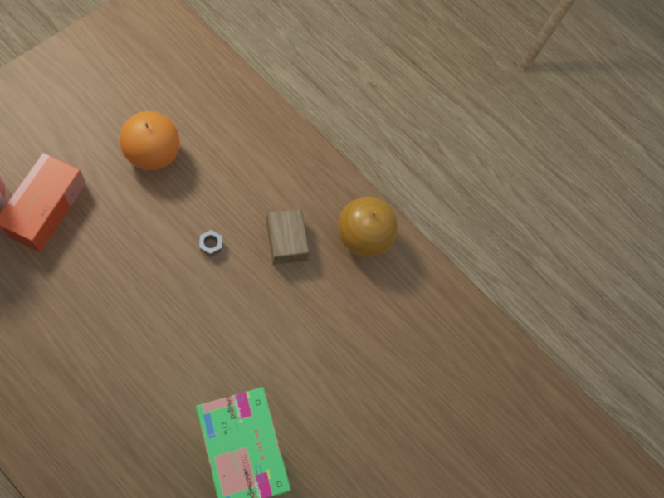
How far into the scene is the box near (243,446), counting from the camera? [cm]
Around 59.2 cm
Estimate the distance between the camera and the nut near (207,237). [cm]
Around 82.8 cm
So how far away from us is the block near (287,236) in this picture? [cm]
Around 82.1 cm
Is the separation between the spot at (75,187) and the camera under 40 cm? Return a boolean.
False
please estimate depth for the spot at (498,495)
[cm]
Around 77.8 cm
